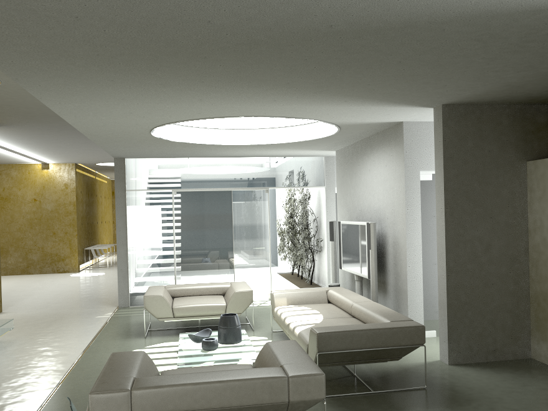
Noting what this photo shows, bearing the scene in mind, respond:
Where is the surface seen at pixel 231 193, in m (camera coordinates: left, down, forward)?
(0.79, -0.23, 10.33)

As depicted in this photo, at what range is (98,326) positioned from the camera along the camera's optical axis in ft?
27.3

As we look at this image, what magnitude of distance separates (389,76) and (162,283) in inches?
271

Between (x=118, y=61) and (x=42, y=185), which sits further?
(x=42, y=185)

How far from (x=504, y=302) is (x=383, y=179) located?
93.8 inches

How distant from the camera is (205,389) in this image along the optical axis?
3.44 meters

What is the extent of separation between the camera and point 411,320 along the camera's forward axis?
17.0 feet

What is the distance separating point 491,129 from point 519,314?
1.98 meters

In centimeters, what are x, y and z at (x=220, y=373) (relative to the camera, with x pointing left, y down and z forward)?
(35, 110, 362)

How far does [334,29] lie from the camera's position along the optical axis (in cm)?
328

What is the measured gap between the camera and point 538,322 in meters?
5.65

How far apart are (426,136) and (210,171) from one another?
15.4 ft

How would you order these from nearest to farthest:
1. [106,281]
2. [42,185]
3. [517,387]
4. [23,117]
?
[517,387], [23,117], [106,281], [42,185]

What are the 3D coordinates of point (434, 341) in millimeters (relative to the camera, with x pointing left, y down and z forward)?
(-1970, 1665, 6671)

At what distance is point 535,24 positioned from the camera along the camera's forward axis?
10.7ft

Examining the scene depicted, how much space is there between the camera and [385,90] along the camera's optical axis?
4.97 m

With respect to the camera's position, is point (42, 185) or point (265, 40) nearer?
point (265, 40)

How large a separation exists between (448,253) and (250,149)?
4417mm

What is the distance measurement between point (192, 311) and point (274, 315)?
120 centimetres

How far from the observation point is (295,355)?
403 centimetres

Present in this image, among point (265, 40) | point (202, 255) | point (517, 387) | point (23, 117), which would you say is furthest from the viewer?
point (202, 255)

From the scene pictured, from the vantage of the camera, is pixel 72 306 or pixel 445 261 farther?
pixel 72 306

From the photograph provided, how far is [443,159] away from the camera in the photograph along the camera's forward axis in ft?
18.6
